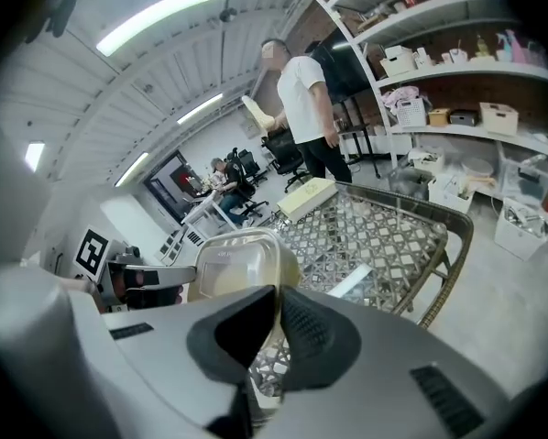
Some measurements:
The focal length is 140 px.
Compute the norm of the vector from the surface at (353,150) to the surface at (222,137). 3.86 metres
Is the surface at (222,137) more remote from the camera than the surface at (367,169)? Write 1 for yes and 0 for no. 1
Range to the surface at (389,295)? 0.19 metres
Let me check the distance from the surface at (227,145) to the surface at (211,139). 0.56 metres
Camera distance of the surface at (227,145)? 4.08 metres
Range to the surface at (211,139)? 3.86 metres
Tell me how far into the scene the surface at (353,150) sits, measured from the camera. 2.06 metres
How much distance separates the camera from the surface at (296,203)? 0.50 metres
